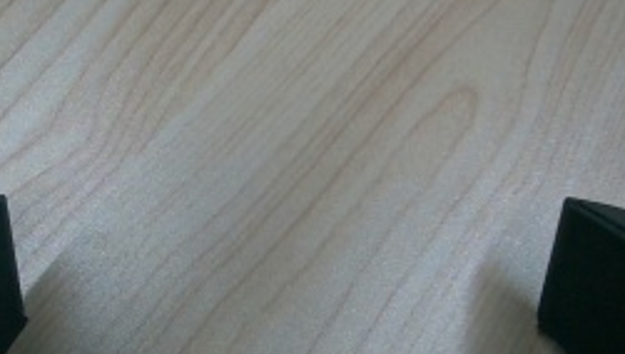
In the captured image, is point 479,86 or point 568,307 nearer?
point 568,307

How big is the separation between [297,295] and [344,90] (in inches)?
1.83

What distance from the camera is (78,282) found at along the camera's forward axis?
93 millimetres

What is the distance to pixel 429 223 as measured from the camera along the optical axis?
0.11m

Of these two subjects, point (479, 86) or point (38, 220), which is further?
point (479, 86)

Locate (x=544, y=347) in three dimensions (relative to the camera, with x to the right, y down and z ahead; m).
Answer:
(0.040, 0.030, 0.100)

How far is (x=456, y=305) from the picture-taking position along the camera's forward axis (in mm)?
101

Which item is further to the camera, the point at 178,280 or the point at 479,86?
the point at 479,86

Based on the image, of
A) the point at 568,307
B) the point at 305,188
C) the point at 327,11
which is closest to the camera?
the point at 568,307

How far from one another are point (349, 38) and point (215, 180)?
4.7cm

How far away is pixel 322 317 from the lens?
96 millimetres

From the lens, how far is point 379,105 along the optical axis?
119mm

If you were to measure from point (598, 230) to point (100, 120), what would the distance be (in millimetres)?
90

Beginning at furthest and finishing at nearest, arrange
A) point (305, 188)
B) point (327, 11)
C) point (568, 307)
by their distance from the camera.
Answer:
1. point (327, 11)
2. point (305, 188)
3. point (568, 307)

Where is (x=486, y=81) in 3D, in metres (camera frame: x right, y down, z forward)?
(0.037, -0.021, 0.126)

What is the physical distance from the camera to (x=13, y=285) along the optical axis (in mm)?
77

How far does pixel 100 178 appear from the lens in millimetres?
103

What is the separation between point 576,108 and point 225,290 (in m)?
0.09

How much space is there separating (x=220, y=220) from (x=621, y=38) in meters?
0.10

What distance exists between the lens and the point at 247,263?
99 mm

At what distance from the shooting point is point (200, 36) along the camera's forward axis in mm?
122

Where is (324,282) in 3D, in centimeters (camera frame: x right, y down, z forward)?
(0.2, 1.9, 9.9)

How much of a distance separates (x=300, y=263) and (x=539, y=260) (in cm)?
4.5
